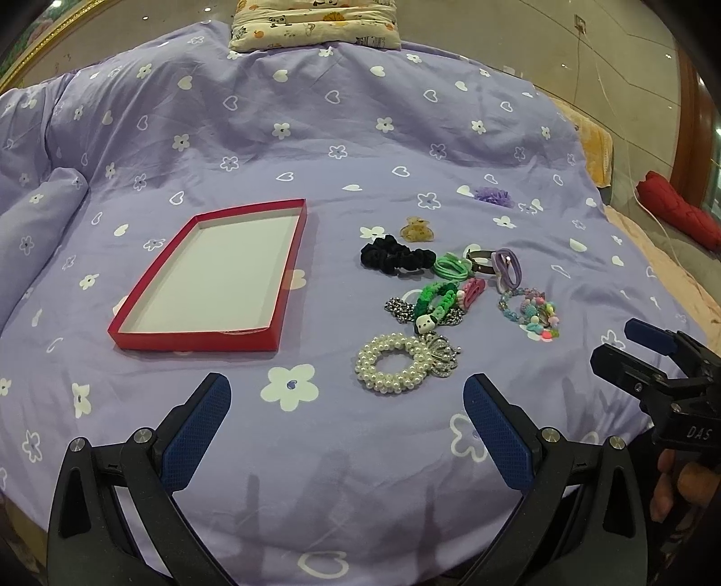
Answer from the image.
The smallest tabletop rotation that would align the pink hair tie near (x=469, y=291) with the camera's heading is 38°.
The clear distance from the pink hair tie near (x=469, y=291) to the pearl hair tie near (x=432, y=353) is 0.050 m.
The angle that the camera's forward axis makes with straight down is 49°.
